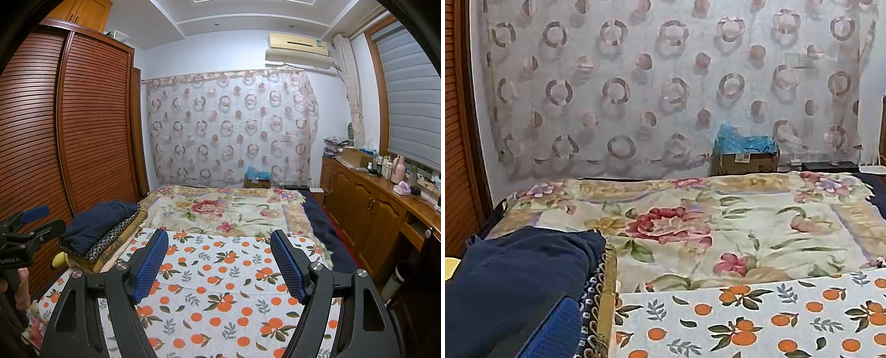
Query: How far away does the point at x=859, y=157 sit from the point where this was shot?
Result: Approx. 2.16 metres.
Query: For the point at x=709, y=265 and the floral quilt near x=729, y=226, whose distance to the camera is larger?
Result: The floral quilt near x=729, y=226.
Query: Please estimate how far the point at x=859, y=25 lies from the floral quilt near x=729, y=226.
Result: Approx. 1.55 metres.
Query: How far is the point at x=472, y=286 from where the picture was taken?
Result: Approx. 0.31 metres.
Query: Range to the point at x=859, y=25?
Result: Approx. 1.91 metres.
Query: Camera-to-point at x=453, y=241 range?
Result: Approx. 1.10 metres.
